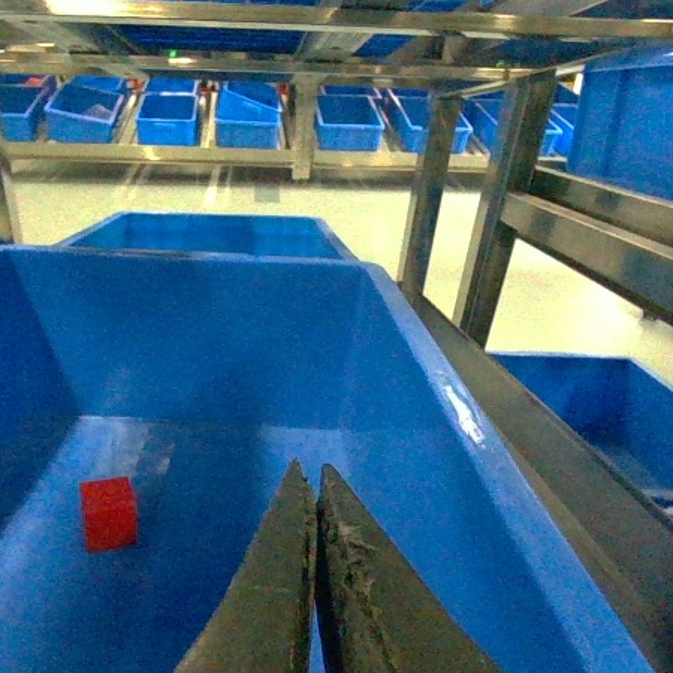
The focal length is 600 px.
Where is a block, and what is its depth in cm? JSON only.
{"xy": [108, 512], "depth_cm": 41.1}
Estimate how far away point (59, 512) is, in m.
0.461
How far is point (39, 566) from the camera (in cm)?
40.9
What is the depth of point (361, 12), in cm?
38.5
